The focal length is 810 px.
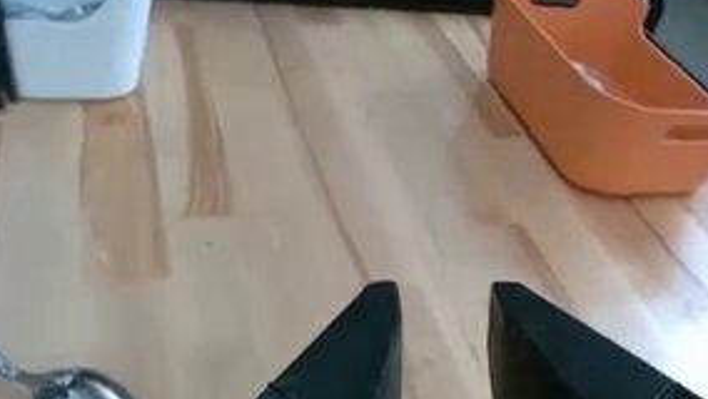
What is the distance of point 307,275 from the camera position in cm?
43.8

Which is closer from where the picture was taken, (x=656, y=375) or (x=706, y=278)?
(x=656, y=375)

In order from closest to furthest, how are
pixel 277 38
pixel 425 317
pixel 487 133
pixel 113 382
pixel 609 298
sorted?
pixel 113 382 < pixel 425 317 < pixel 609 298 < pixel 487 133 < pixel 277 38

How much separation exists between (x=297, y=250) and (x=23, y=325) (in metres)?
0.145

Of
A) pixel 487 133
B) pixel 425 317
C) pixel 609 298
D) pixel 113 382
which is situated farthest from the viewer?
pixel 487 133

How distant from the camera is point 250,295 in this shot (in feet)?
1.373

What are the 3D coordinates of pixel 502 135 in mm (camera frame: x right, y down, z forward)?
(109, -47, 590)

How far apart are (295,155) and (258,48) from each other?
0.468 feet

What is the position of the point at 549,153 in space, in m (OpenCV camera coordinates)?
(0.140, -0.033, 0.573)

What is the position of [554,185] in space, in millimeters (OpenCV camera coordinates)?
(138, -10, 551)

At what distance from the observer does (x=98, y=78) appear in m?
0.520

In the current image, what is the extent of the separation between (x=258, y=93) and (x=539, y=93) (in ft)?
0.656

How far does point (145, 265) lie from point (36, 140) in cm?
12.6

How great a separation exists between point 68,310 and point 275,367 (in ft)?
0.335

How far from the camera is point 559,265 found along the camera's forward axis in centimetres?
48.4

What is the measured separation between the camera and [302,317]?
41.2 cm

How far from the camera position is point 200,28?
2.101 feet

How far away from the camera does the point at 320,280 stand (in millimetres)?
436

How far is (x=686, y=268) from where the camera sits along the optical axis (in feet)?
1.656

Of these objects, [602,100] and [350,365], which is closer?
[350,365]

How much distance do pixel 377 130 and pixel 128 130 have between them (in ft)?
0.547

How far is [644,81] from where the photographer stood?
0.651 metres

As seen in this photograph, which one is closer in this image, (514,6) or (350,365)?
(350,365)
